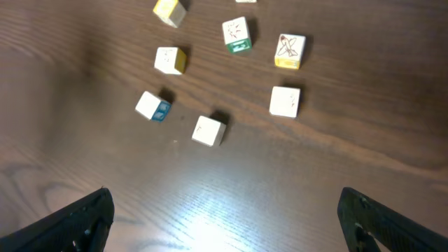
Q1. In a photo editor, should I drag the green-printed cube @ (235, 30) right or left to bring it horizontally closer to the blue-printed cube @ (152, 107)?
A) left
B) right
A1. A)

Q2. In the camera's view, which way would the blue-printed cube @ (152, 107) need to slide to line up with the green-printed cube @ (235, 30): right or left?
A) left
B) right
A2. B)

